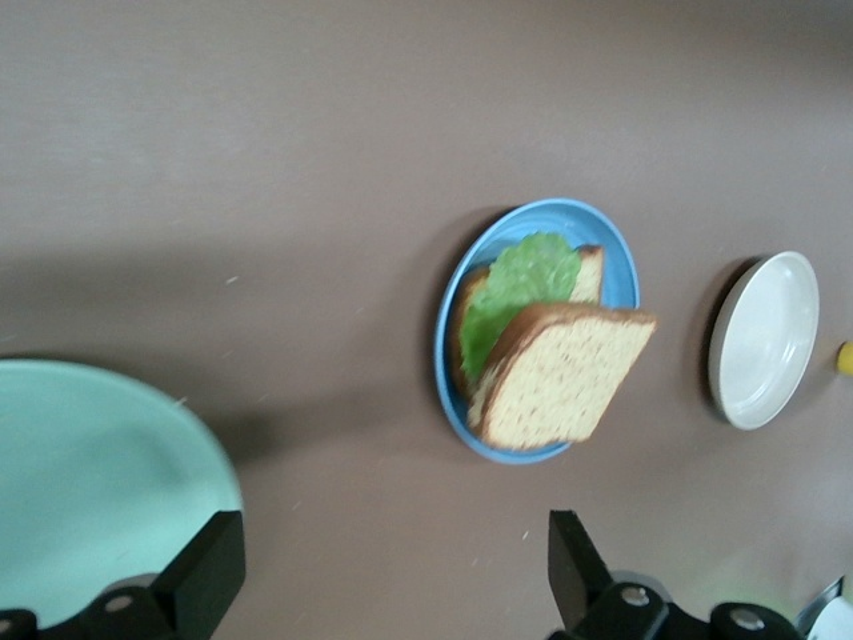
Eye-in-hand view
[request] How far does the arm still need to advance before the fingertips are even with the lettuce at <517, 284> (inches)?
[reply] about 7.7 inches
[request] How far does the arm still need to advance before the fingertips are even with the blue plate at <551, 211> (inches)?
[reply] about 9.1 inches
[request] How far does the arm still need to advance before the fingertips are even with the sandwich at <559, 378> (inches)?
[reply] about 7.3 inches
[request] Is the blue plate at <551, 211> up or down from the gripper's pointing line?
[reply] up
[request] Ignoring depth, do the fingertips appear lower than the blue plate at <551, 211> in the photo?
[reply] yes
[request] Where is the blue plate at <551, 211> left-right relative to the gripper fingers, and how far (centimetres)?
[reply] 9.9 centimetres to the right
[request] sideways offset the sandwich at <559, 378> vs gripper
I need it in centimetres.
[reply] 9.6 centimetres to the right
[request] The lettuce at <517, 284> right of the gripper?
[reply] yes
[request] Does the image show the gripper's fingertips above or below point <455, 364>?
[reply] below
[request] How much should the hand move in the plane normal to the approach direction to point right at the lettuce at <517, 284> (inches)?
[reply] 2.7 inches to the right, 2.9 inches up
